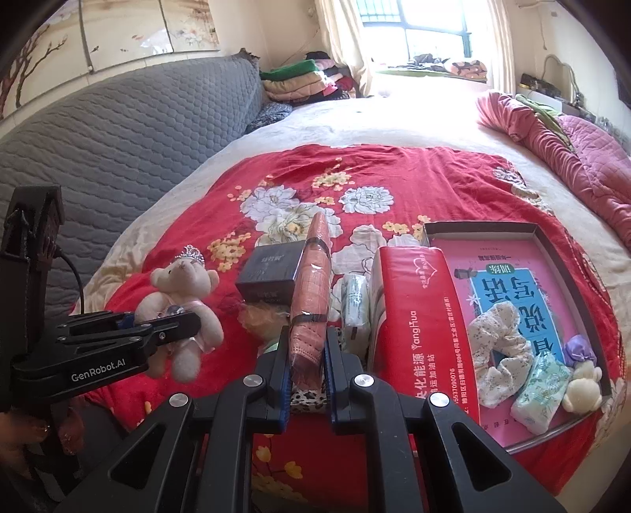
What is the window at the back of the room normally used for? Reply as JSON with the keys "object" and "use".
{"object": "window", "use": "letting in daylight and fresh air"}
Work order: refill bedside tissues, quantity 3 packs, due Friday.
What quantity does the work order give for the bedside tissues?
3 packs
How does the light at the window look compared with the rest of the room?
Very bright, nearly washed out
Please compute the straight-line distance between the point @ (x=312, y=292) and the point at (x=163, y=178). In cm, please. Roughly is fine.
91 centimeters
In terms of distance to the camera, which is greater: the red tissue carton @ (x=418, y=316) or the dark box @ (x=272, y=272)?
the dark box
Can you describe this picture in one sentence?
Black gripper jaws reach toward a bed with a red floral cover, where a teddy bear, a red package with Chinese text, a tray of small items and other things are laid out.
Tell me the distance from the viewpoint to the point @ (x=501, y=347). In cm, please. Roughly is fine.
18 centimeters
